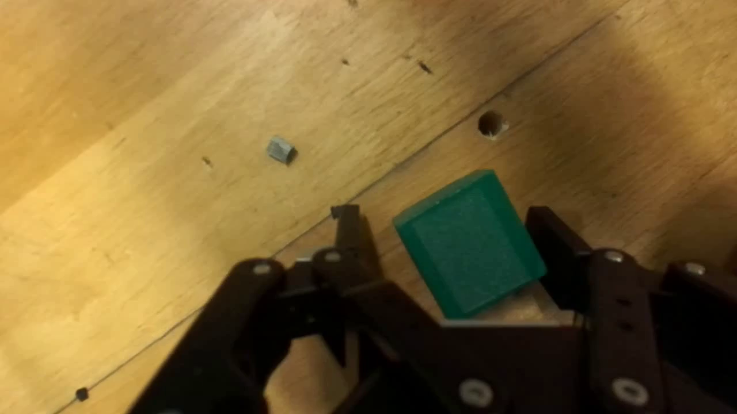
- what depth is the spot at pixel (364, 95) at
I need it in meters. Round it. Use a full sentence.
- From the lens, the spot at pixel (364, 95) is about 0.17 meters away.
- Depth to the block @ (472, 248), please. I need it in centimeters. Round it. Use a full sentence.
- Seen from the camera, the block @ (472, 248) lies at a depth of 13 centimeters.
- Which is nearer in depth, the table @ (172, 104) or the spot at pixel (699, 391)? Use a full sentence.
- From the camera's viewpoint, the closer of the table @ (172, 104) and the spot at pixel (699, 391) is the spot at pixel (699, 391).
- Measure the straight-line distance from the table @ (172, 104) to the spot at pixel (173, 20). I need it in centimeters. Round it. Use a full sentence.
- Going straight from the table @ (172, 104) to the spot at pixel (173, 20) covers 3 centimeters.
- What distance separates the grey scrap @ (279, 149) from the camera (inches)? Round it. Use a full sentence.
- The depth of the grey scrap @ (279, 149) is 7 inches.
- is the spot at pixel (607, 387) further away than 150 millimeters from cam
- No.
